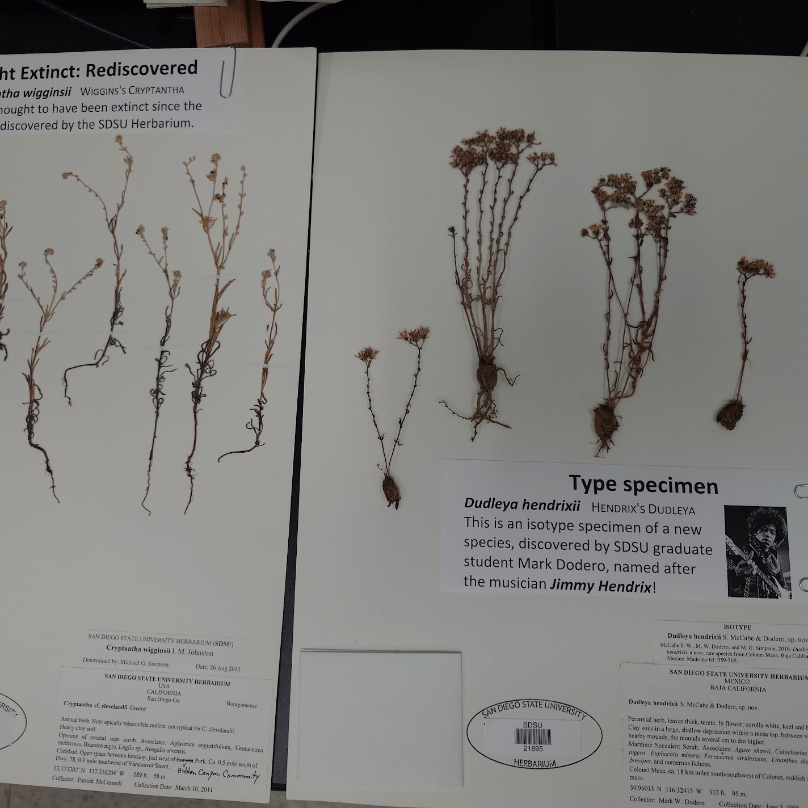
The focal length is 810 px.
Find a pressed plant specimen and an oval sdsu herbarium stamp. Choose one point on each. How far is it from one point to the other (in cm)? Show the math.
Pressed plant specimen: at (219, 290), depth ≈ 44.5 cm
Oval sdsu herbarium stamp: at (534, 733), depth ≈ 40.7 cm
Difference in the image plane ≈ 28.1 cm
Depth difference = 44.5 − 40.7 = 3.8 cm
Distance = √(difference in the image plane² + depth difference²) = √(28.1² + 3.8²) = 28.4 cm
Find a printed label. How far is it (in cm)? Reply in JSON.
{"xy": [641, 531], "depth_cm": 41.8}
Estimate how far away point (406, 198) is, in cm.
44.5
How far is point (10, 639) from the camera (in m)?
0.43
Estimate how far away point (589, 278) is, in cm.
43.6
